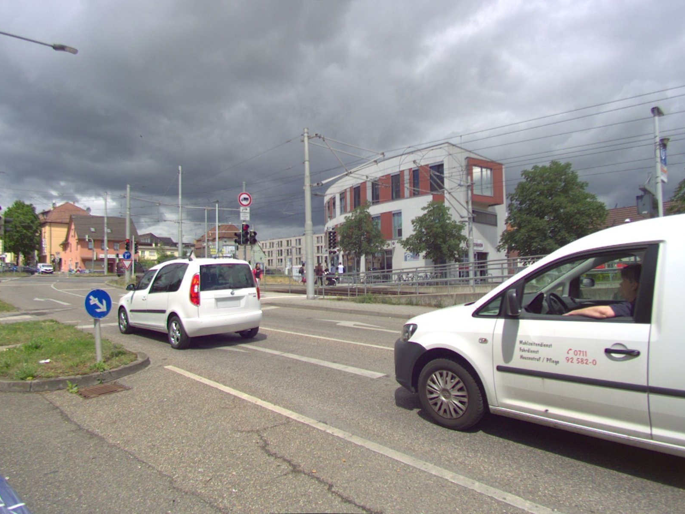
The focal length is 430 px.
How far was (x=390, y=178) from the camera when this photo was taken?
150 feet

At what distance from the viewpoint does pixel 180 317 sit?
7.30 metres

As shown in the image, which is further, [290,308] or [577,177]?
[577,177]

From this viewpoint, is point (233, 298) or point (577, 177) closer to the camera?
point (233, 298)

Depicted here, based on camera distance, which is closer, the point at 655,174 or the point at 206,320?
the point at 206,320

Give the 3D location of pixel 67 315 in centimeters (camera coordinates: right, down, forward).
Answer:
(-970, 200, 1459)

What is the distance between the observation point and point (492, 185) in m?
44.7

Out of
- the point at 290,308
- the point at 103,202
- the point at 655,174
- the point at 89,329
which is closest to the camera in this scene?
the point at 655,174

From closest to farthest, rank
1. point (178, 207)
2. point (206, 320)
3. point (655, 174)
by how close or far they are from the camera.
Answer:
point (206, 320) → point (655, 174) → point (178, 207)

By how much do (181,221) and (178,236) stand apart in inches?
56.9

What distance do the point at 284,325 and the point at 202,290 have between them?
4.11 metres

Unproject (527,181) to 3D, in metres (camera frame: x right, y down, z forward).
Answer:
(13.33, -5.33, 31.67)

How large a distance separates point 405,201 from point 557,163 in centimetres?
1557

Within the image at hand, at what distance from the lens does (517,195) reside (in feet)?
104

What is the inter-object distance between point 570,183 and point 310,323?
25.8 m

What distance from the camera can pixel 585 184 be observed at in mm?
29726

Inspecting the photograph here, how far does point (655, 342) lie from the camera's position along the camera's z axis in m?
2.82

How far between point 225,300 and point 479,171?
4078cm

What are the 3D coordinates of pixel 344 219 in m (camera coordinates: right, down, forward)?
(0.21, -4.59, 53.43)

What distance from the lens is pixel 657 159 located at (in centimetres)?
1014

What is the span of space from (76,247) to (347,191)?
52240 mm

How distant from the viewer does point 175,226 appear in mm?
39499

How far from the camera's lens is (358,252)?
45.4 meters
